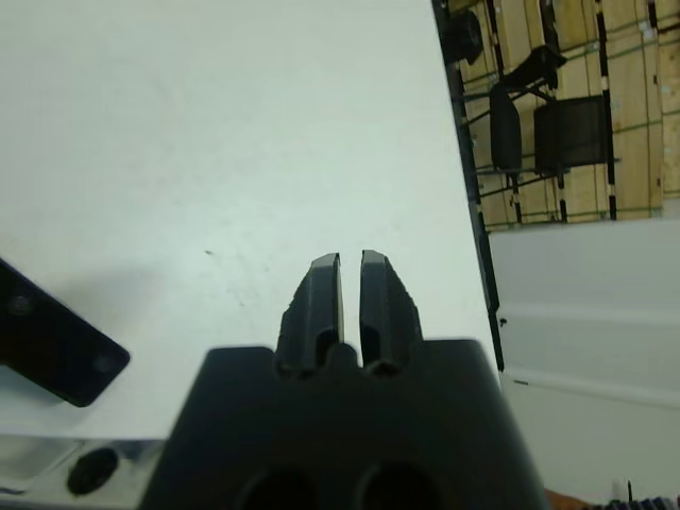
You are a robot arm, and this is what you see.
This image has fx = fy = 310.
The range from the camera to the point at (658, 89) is one hundred sixty-nine centimetres.
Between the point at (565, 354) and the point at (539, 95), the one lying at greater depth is the point at (565, 354).
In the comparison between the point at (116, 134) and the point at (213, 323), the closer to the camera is the point at (116, 134).
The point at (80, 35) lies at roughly fourteen centimetres from the camera.
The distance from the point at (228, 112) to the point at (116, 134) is seven centimetres.
